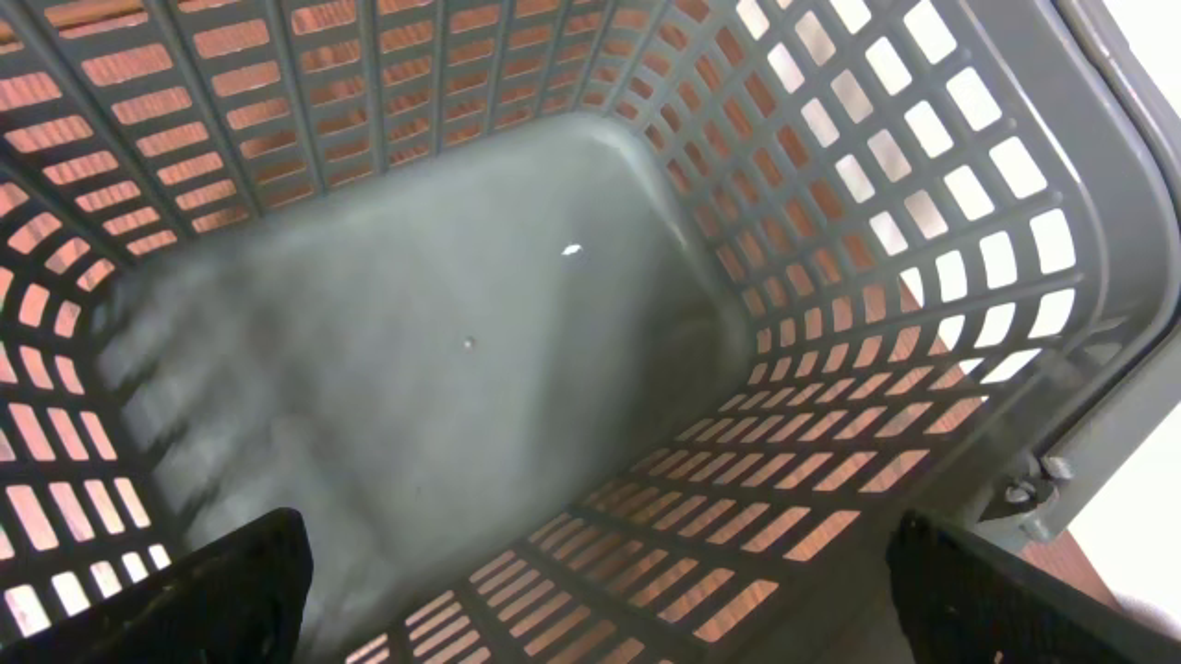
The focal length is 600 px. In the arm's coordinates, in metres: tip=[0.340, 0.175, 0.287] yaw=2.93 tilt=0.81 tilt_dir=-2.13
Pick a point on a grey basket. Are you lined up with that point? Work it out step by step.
Grey basket: pixel (464, 332)
Going straight down, the gripper lands at: (431, 520)
Offset right in the picture ≈ 0.009 m
Offset up in the picture ≈ 0.106 m
Picture right, in the arm's axes = (cos(yaw), sin(yaw)) = (cos(2.93), sin(2.93)) = (-0.978, 0.210)
Picture up, in the arm's axes = (-sin(yaw), cos(yaw)) = (-0.210, -0.978)
Move = offset right × picture right + offset up × picture up = 0.009 × (-0.978, 0.210) + 0.106 × (-0.210, -0.978) = (-0.031, -0.102) m
Target = tip + move = (0.340, 0.175) + (-0.031, -0.102) = (0.309, 0.073) m
Length of the move = √((-0.031)² + (-0.102)²) = 0.107 m
Lined up (within 0.02 m)? 0.107 ≥ 0.02, so no
